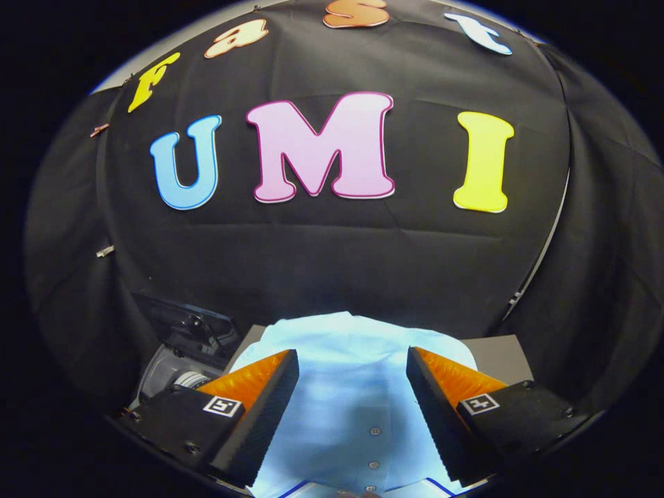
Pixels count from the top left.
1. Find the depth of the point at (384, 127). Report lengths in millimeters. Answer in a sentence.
That's 421 millimetres.
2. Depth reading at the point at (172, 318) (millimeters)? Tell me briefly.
Depth: 349 millimetres.
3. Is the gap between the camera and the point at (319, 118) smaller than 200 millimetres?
Nope.
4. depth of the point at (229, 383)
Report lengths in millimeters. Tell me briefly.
Around 93 millimetres.
